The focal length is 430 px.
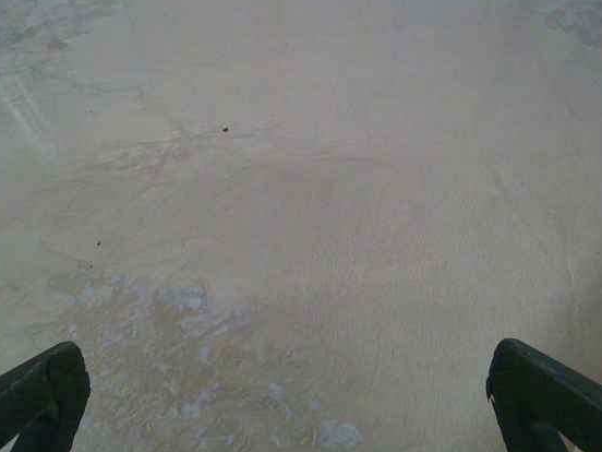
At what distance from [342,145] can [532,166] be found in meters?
0.096

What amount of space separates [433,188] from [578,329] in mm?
84

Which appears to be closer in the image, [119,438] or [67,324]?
[119,438]

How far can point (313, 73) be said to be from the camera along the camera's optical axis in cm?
27.3

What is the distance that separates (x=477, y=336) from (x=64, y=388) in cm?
14.0

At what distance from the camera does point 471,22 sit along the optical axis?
0.995 feet

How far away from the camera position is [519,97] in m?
0.251

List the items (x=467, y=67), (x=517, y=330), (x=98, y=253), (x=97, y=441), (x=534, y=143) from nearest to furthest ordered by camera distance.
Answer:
(x=97, y=441) → (x=517, y=330) → (x=98, y=253) → (x=534, y=143) → (x=467, y=67)

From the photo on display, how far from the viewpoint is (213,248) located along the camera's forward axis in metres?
0.193

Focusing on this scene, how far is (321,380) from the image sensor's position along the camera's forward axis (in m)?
0.157

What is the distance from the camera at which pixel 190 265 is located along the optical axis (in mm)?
187

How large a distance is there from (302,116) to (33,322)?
0.561 feet

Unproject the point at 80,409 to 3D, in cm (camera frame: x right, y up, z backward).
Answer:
(-5.0, -4.2, -9.4)

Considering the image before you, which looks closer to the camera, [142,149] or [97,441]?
[97,441]

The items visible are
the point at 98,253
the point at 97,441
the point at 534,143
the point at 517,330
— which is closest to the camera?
the point at 97,441

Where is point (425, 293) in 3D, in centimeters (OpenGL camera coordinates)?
(5.1, -2.7, -17.7)

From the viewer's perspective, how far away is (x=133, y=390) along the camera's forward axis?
0.156 m

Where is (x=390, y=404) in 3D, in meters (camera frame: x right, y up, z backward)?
(0.031, -0.062, -0.151)

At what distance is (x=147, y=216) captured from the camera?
0.673 feet

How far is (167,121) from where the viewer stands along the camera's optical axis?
0.815 feet

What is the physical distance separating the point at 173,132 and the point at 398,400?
0.598 ft

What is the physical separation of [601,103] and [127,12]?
1.118 ft

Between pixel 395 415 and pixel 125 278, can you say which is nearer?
pixel 395 415
